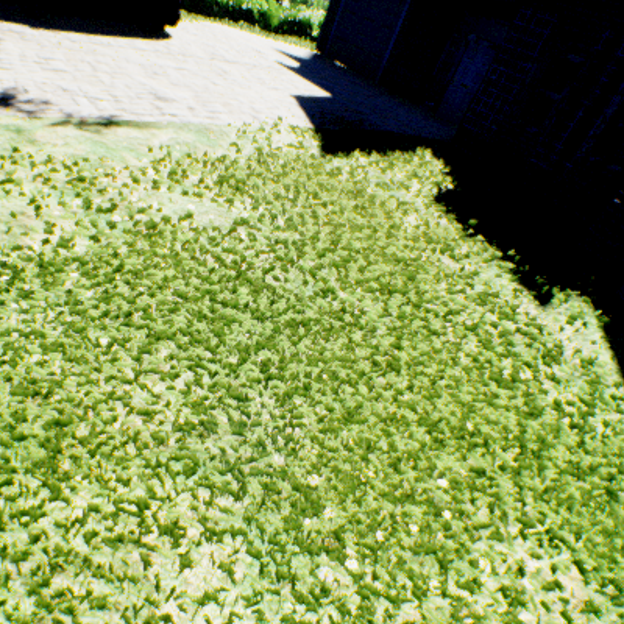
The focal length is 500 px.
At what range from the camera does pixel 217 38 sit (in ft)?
51.1

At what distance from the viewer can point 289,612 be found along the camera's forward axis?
3.03 meters

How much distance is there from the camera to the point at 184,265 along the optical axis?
5.27 metres

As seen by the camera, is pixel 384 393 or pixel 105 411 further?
pixel 384 393

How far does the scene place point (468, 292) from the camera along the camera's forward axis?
22.5 feet

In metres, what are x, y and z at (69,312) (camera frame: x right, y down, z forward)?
(-2.23, 0.01, 4.39)

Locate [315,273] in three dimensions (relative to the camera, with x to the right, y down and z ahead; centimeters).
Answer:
(2, -44, 578)

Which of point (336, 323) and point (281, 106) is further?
point (281, 106)

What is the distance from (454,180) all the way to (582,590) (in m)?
7.95

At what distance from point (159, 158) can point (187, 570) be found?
19.9 feet

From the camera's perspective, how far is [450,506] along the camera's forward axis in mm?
3910

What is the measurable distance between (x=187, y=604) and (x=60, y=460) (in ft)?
4.14

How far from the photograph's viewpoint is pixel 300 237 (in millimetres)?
6658

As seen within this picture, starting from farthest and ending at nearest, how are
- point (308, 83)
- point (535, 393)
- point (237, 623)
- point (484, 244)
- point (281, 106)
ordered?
1. point (308, 83)
2. point (281, 106)
3. point (484, 244)
4. point (535, 393)
5. point (237, 623)

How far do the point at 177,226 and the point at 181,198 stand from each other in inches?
32.7

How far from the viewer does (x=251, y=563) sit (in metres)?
3.21

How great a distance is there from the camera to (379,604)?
129 inches

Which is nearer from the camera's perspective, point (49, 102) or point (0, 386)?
point (0, 386)

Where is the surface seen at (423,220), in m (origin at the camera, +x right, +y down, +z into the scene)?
(1.82, -1.52, 8.54)

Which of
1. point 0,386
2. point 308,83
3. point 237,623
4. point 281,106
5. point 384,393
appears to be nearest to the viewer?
point 237,623

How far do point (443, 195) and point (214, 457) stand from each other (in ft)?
23.2

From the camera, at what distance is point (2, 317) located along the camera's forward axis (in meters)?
4.11

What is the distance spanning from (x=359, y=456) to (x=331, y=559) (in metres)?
0.88
